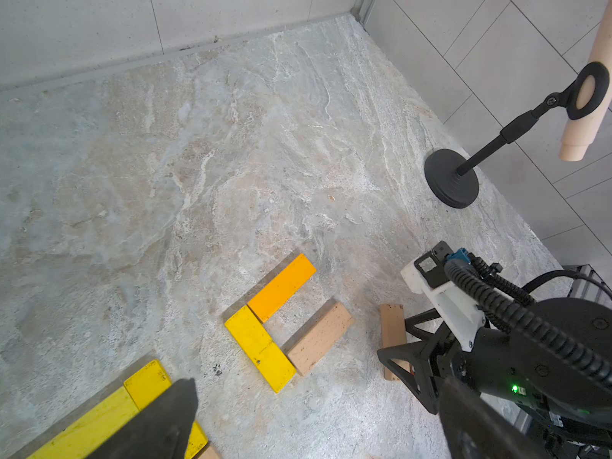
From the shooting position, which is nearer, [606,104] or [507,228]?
[606,104]

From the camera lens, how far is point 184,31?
1.366 feet

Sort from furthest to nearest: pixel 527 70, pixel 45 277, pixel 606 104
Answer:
pixel 527 70 → pixel 606 104 → pixel 45 277

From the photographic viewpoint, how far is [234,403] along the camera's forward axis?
26.0cm

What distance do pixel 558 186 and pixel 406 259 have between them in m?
0.38

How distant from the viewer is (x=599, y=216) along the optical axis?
45.7 centimetres

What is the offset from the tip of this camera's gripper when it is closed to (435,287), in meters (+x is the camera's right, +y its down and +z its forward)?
(0.122, -0.001, 0.150)

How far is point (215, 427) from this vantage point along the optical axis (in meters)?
0.25

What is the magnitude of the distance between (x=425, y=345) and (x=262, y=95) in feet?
1.32

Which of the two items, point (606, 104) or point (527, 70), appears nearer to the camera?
point (606, 104)

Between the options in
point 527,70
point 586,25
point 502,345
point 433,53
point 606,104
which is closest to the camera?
point 502,345

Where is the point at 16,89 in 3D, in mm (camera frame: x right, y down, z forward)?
(-332, -151, 318)

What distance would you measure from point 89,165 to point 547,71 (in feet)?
2.29

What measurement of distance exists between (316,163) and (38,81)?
35.6 centimetres

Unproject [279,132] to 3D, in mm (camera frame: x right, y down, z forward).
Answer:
(-41, -138, 404)

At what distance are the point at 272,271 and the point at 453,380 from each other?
10.11 inches

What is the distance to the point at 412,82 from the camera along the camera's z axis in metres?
0.61

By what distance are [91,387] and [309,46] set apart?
0.56 m

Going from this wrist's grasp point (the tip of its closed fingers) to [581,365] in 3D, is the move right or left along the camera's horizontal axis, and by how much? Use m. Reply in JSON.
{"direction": "right", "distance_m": 0.145}

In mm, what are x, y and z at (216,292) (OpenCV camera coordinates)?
(-101, 68, 296)

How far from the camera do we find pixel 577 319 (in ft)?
0.48

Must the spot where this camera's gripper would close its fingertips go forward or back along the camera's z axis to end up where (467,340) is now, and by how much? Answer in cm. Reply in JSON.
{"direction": "forward", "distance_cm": 13.2}

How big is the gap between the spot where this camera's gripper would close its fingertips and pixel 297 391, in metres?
0.22

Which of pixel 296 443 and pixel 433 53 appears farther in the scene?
pixel 433 53

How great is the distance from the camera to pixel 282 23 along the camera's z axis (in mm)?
518

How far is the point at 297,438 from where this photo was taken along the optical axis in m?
0.26

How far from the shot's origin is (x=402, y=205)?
0.42 m
